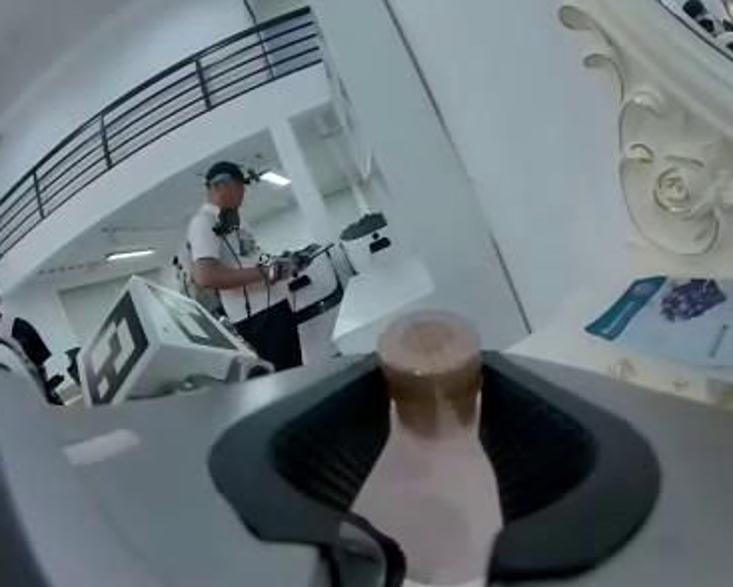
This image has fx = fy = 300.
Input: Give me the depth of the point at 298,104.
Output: 2732 millimeters
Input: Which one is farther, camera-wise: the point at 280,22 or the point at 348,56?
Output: The point at 280,22
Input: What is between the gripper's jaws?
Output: a bottle with a brownish cap
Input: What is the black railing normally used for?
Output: stopping people from falling
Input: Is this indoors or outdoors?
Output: indoors
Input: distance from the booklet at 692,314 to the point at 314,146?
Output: 4307 millimeters
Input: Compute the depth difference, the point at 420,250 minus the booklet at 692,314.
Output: 762 millimeters
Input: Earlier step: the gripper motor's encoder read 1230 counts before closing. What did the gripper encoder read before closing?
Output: 1230 counts
